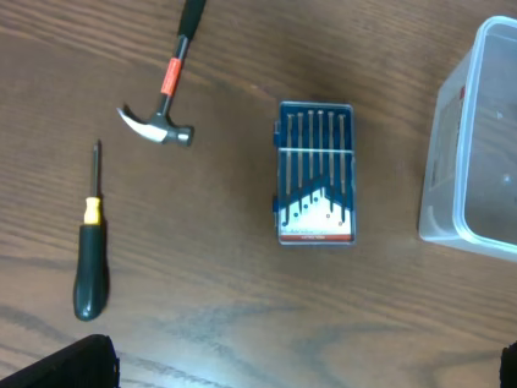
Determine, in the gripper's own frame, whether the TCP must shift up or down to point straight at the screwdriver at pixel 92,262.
down

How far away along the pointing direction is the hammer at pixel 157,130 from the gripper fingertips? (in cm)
27.7

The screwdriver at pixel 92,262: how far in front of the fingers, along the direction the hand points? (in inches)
7.9

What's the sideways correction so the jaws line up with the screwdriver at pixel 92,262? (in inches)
left: 6.9

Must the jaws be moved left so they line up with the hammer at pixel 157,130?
yes

